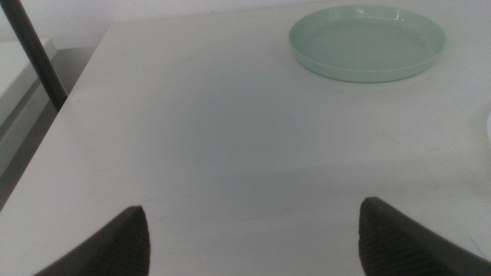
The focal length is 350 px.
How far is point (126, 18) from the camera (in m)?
0.584
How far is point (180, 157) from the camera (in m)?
0.316
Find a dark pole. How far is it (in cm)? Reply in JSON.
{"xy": [16, 14], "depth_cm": 35.1}
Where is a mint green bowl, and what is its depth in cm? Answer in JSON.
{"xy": [360, 43], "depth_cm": 45.2}
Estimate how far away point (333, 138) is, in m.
0.317
